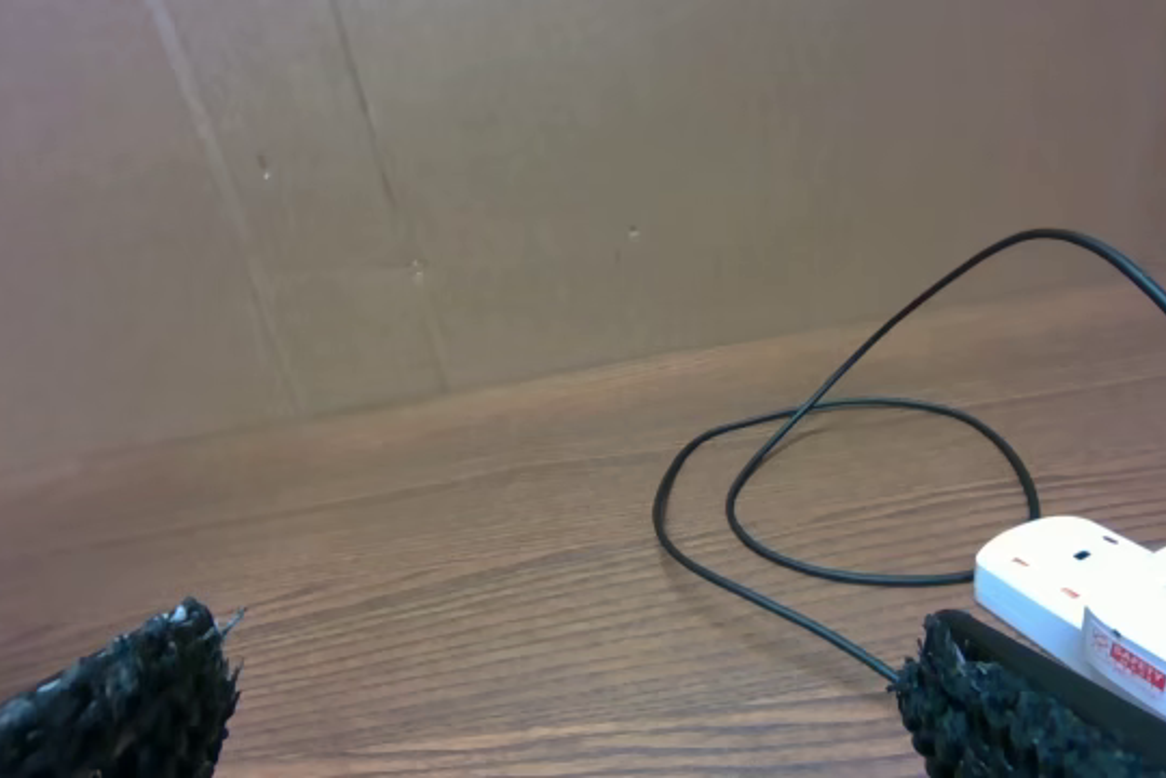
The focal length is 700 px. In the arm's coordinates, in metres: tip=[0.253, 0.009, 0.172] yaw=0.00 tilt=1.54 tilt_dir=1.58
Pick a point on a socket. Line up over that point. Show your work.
Socket: at (1108, 610)
Where the gripper would land: below the image
Error right in the image ≈ 0.160 m
Error up in the image ≈ 0.117 m
Image right, in the arm's axes = (cos(yaw), sin(yaw)) = (cos(0.00), sin(0.00)) = (1.000, 0.000)
Image up, in the arm's axes = (-sin(yaw), cos(yaw)) = (0.000, 1.000)
Move = error right × image right + error up × image up = 0.160 × (1.000, 0.000) + 0.117 × (0.000, 1.000) = (0.160, 0.117) m
Target = tip + move = (0.253, 0.009) + (0.160, 0.117) = (0.413, 0.126) m
Length of the move = √(0.160² + 0.117²) = 0.198 m
Already lined up (within 0.02 m)? 0.198 ≥ 0.02, so no
